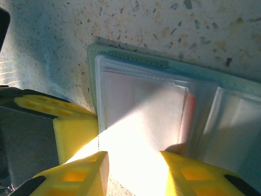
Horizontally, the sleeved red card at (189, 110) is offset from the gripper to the right.
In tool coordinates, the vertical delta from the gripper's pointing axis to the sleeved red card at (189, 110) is 4 centimeters up.
